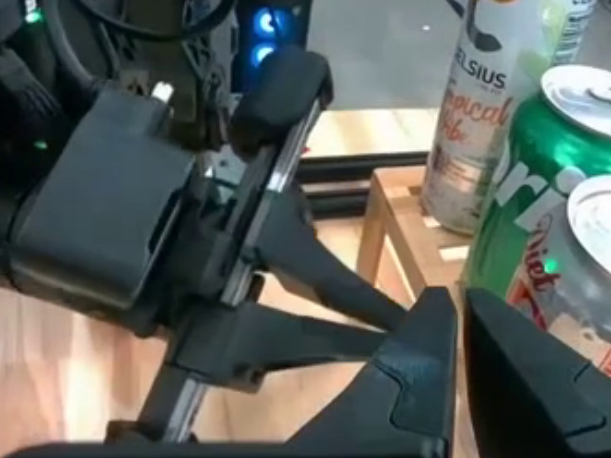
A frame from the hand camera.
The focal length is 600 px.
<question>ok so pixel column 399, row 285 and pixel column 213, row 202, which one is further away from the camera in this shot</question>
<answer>pixel column 399, row 285</answer>
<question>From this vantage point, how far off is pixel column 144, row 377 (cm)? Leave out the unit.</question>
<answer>44.6</answer>
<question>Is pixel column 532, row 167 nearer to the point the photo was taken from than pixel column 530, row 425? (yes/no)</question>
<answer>No.</answer>
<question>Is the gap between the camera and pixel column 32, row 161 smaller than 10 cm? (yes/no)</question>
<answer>No.</answer>
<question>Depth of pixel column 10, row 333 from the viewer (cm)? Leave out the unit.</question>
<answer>46.8</answer>
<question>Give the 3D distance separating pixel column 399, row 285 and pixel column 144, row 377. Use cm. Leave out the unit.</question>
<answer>18.9</answer>
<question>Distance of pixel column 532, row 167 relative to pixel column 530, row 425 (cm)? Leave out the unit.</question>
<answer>17.0</answer>
